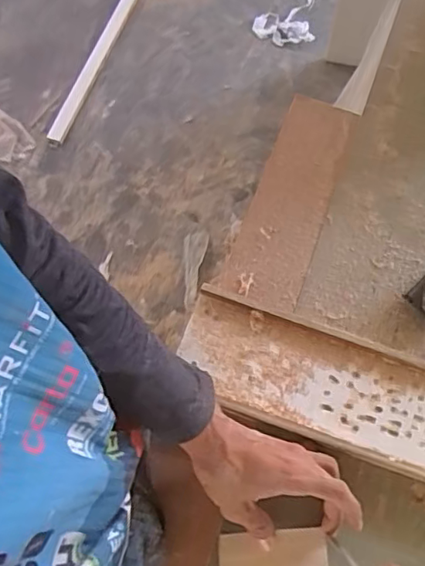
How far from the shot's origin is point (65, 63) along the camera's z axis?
5.370 ft

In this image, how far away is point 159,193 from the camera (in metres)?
1.527

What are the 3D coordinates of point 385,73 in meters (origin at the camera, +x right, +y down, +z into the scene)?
(0.232, -0.279, 0.692)

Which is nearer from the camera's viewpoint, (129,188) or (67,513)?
(67,513)

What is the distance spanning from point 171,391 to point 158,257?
3.307 feet

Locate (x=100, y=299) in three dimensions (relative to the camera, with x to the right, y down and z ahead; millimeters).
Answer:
(-85, 12, 443)

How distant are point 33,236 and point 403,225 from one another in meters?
0.416

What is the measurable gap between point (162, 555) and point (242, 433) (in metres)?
0.127

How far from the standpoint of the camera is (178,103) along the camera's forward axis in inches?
62.97

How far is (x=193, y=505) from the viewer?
0.535 m

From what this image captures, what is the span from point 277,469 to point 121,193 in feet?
3.760

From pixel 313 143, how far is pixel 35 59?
4.122 ft

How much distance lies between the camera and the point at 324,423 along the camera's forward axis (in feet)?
1.794

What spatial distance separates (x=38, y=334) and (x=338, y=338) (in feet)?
1.008

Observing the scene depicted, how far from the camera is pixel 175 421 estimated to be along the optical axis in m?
0.472

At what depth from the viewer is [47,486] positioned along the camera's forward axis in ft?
1.276

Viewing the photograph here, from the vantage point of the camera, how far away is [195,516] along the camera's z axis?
533mm

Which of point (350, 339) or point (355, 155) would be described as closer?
point (350, 339)

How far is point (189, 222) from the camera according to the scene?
58.80 inches

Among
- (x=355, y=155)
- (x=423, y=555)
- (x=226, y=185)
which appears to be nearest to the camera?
(x=423, y=555)

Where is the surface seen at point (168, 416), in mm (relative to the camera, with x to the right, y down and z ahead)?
(-34, 110, 470)

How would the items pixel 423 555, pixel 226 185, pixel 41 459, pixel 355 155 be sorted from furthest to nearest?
pixel 226 185, pixel 355 155, pixel 423 555, pixel 41 459
